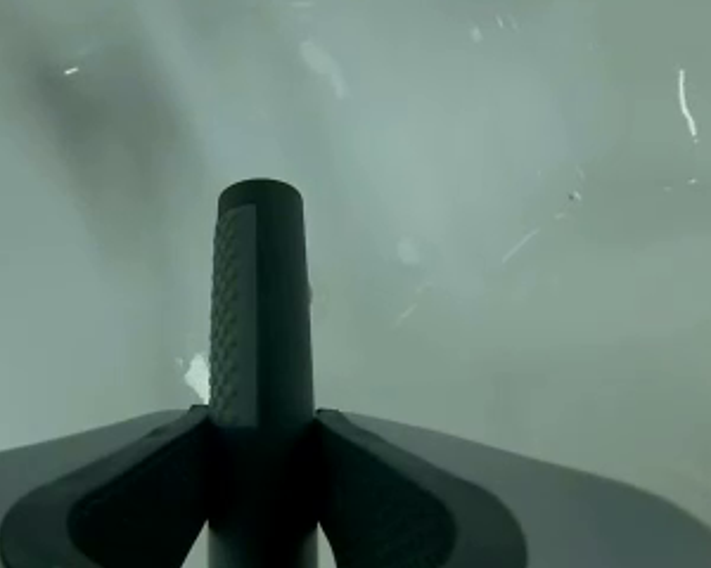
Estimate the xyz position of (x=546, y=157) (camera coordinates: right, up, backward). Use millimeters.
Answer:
(282, 173, -492)

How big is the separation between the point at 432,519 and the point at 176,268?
33.7 cm

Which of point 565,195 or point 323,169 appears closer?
point 323,169

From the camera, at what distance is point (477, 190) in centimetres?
45.9

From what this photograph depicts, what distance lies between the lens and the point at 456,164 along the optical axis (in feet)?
1.47

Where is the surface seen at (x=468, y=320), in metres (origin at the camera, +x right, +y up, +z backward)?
(0.129, -0.042, -0.419)

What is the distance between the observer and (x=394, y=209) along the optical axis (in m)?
0.43

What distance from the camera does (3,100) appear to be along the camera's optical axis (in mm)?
225

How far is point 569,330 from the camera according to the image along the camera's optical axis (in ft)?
1.28

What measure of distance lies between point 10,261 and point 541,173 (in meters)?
0.66

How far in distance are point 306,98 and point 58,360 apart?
39.9 centimetres

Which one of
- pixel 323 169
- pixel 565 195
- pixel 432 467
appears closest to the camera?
pixel 432 467

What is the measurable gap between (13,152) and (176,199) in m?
0.18

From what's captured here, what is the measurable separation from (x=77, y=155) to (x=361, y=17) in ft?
1.25

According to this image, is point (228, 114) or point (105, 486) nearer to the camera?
point (105, 486)

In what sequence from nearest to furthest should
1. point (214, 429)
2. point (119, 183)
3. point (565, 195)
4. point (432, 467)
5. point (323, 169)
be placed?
point (432, 467), point (214, 429), point (119, 183), point (323, 169), point (565, 195)

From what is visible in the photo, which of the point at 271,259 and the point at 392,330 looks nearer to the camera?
the point at 271,259

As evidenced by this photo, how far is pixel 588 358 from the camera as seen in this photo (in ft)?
1.23

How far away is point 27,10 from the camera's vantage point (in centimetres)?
21.6

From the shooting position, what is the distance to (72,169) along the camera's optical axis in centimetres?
26.9

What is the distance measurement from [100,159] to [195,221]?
0.12 meters

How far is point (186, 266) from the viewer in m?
0.34

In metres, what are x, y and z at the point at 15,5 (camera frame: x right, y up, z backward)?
(-0.362, 0.310, -0.208)
